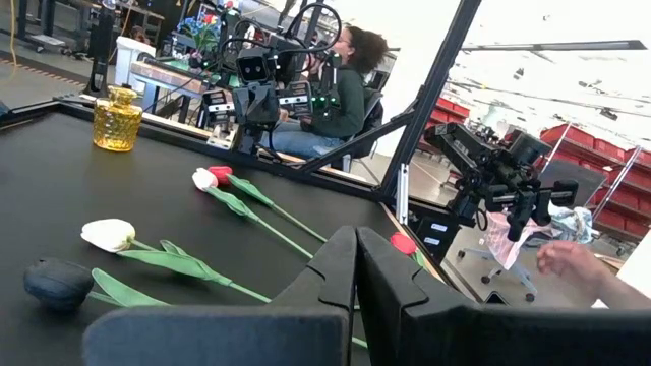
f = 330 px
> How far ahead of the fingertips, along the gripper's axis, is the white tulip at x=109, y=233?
Roughly 20.2 cm.
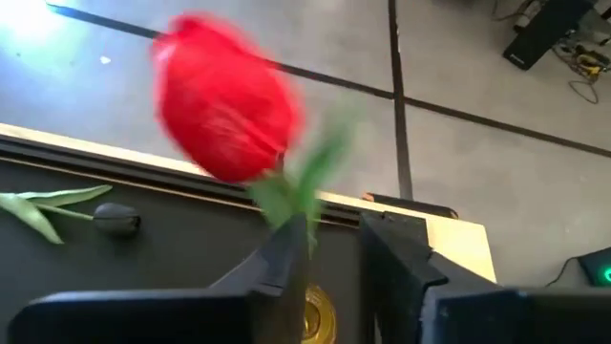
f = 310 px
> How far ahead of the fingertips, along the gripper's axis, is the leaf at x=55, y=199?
Roughly 20.5 cm.
